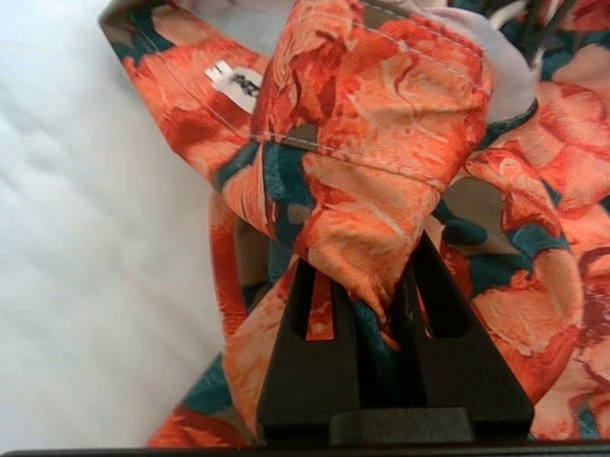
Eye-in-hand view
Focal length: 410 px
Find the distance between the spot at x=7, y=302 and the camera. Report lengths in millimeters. 186 mm
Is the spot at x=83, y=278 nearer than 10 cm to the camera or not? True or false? false
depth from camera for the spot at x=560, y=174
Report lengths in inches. 9.1 in
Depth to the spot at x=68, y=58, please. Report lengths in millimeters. 212 mm
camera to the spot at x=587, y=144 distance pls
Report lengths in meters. 0.243 m
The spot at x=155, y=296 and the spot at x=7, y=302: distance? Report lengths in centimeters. 6.2 cm
